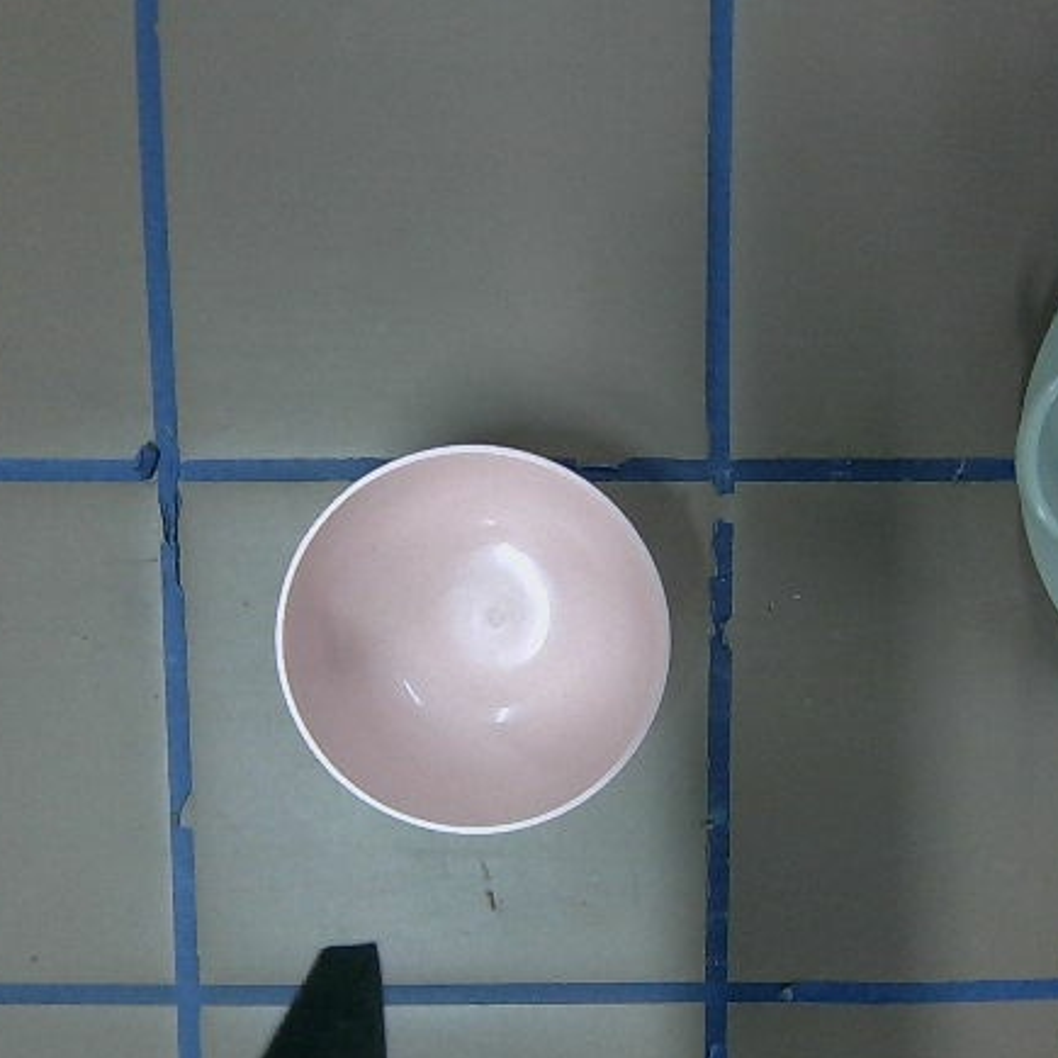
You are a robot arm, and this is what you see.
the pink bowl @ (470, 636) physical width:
15 centimetres.
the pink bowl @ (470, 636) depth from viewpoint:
49 centimetres.
